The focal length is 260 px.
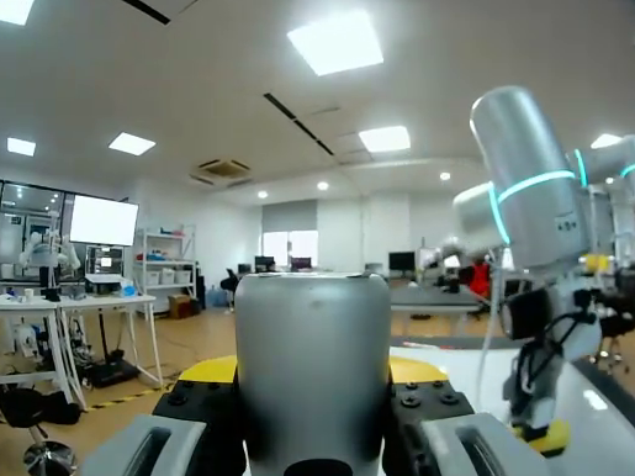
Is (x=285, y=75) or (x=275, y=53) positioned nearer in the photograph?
(x=275, y=53)

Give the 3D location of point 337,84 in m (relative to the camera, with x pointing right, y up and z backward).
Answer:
(0.187, 1.471, -2.189)

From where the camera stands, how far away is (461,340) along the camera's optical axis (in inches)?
26.89

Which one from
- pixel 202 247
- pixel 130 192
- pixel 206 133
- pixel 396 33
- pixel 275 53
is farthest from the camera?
pixel 202 247

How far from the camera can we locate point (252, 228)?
239.20 inches

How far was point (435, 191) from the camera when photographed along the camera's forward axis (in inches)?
184.16

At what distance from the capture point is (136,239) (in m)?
3.84

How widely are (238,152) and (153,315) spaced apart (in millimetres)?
3051

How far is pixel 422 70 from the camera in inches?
73.74

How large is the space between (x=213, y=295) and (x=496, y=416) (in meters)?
5.48

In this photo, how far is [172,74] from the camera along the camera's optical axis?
1770 mm

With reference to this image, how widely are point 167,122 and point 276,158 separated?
1818 millimetres

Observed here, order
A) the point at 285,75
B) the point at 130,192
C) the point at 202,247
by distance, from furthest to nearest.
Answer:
1. the point at 202,247
2. the point at 130,192
3. the point at 285,75

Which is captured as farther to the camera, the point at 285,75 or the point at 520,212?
the point at 285,75

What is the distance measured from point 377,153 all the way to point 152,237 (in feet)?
13.64

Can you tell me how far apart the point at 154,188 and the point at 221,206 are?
1.60 metres

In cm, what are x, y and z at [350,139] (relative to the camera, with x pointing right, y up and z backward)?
(45.0, 133.4, -336.0)

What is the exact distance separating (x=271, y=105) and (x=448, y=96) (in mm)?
1869

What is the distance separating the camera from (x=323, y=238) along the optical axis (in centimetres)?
539.1

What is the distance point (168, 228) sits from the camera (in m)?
4.40

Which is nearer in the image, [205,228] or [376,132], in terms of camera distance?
[376,132]

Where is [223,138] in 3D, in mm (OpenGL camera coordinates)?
(-1248, 1334, -3162)

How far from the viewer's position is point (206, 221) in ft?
16.83
